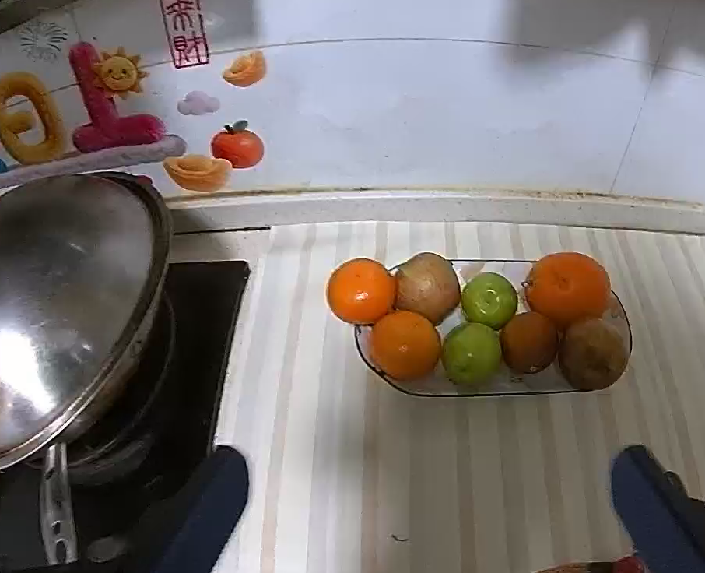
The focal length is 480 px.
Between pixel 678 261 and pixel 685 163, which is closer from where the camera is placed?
pixel 685 163

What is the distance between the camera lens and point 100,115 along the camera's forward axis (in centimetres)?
47.0

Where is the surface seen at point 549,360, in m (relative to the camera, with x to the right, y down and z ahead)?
(0.174, 0.066, 0.392)

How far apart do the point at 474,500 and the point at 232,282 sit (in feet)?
1.119

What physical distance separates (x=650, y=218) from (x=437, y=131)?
0.993ft

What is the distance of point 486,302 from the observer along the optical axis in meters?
0.417

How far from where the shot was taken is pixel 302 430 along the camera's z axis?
41.5 cm

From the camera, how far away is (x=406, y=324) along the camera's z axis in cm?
40.6

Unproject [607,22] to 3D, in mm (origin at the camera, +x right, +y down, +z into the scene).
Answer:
(227, -254, 350)

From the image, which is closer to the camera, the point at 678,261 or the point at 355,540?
the point at 355,540

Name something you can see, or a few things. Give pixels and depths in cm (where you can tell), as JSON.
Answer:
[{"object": "glass dish", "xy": [621, 323]}, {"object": "stove", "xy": [191, 346], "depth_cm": 47.6}, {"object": "wok", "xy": [36, 315], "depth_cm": 30.1}, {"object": "counter mat", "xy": [503, 486], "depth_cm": 36.2}]

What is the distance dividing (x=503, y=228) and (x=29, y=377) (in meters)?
0.513

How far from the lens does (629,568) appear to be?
0.283m

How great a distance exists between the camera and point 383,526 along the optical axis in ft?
1.159

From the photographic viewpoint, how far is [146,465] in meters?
0.395

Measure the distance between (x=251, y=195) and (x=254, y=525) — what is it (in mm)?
370

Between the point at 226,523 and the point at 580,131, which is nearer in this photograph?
the point at 226,523

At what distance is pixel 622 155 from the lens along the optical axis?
468 mm
